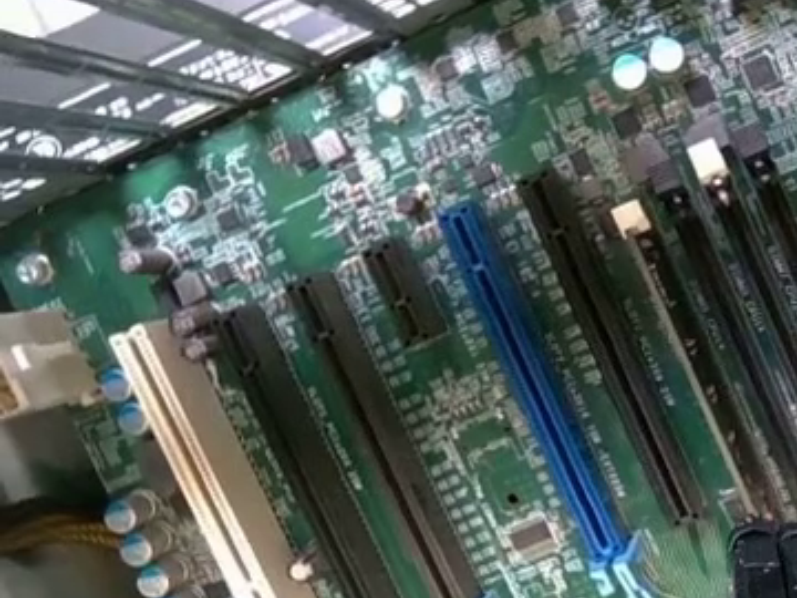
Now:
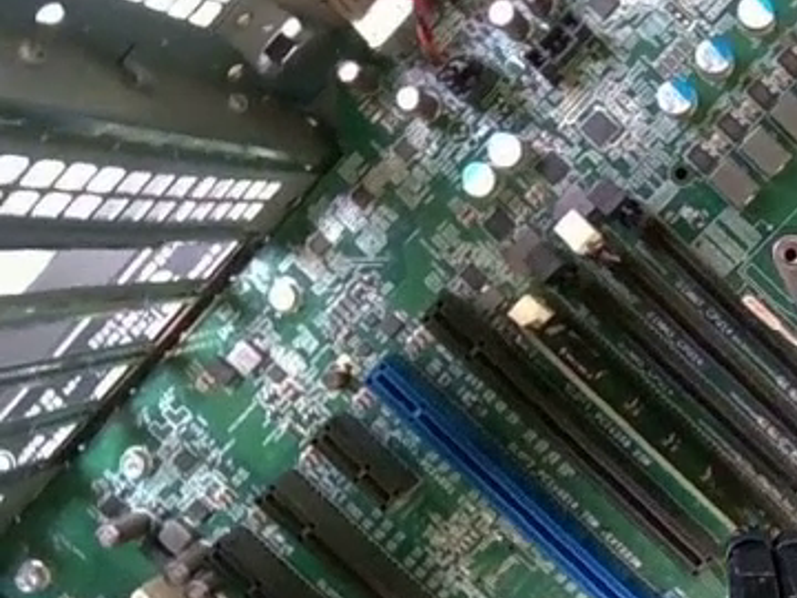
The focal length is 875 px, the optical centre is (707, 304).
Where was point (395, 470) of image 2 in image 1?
[430, 312]
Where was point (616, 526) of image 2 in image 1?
[617, 449]
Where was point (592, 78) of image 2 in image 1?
[773, 22]
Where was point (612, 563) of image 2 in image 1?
[598, 483]
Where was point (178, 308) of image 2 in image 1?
[284, 73]
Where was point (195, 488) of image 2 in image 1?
[228, 251]
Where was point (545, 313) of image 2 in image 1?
[644, 224]
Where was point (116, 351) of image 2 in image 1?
[207, 86]
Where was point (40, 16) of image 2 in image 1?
out of view
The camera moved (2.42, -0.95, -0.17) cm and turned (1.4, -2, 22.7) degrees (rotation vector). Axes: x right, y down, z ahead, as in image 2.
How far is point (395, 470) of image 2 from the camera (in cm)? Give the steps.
Match in image 1: (430, 312)
Lens distortion: small
Without the rotation = (430, 312) rotated by (-1.4, 2, -22.7) degrees = (490, 432)
Disparity in x = 490 - 395 = 95 px
Pixels from centre = 490 - 707 = -217 px
Depth = (focal length * move right - pixels from centre * move ahead) / disparity = (875 * 2.42 - (-217) * (-0.17)) / 95 = (2117.5 - 36.89) / 95 = 2080.61 / 95 = 21.9 cm
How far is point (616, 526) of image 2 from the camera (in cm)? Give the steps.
Match in image 1: (617, 449)
Lens distortion: small
Without the rotation = (617, 449) rotated by (-1.4, 2, -22.7) degrees = (714, 488)
Disparity in x = 714 - 616 = 98 px
Pixels from centre = 714 - 707 = 7 px
Depth = (focal length * move right - pixels from centre * move ahead) / disparity = (875 * 2.42 - 7 * (-0.17)) / 98 = (2117.5 - (-1.19)) / 98 = 2118.69 / 98 = 21.6 cm
